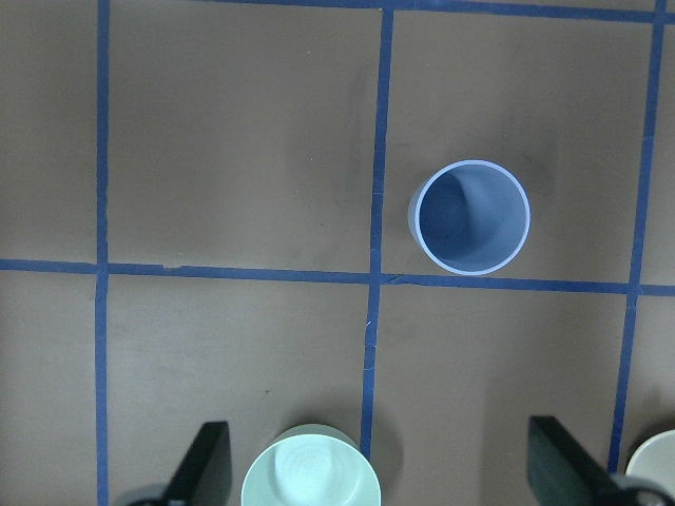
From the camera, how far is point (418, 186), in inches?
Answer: Point (418, 186) sits about 16.9 inches away.
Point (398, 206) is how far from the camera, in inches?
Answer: 17.0 inches from the camera.
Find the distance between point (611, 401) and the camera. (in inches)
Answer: It's 17.8 inches away.
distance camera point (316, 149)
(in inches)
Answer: Roughly 16.7 inches.
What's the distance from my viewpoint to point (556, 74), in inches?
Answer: I'd estimate 16.5 inches.
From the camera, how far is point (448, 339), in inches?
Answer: I'd estimate 17.5 inches.
